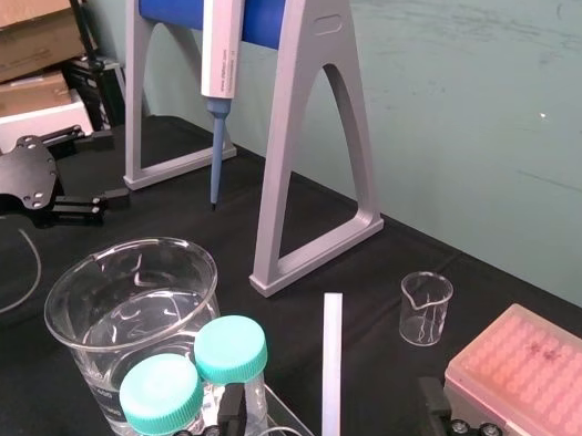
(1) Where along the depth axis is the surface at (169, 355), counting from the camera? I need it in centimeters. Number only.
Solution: 19.8
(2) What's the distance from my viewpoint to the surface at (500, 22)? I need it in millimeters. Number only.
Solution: 576
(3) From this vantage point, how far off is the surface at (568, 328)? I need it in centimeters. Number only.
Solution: 34.9
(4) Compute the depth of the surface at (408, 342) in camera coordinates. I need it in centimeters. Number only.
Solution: 34.9
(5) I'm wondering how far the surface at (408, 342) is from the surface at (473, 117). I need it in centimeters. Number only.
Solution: 43.8
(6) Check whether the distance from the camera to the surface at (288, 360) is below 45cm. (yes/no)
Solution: Yes.
